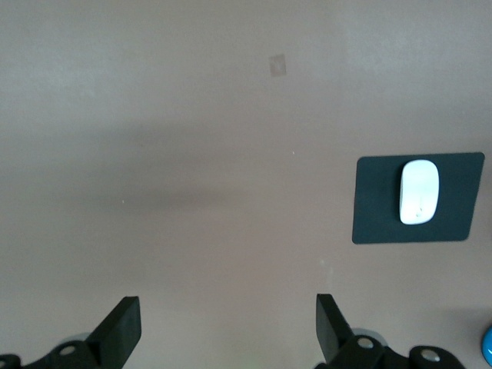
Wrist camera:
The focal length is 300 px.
How far laterally do the gripper fingers have to travel to be aligned with the white mouse, in inches?
Roughly 11.2 in right.

How far ahead of the fingertips, along the approach axis, is the white mouse, in inches?
Looks like 12.5 in.

Vertically, in the gripper's view, how far is the white mouse from the jaws' center line, in inches?
Offset is 1.2 in up.

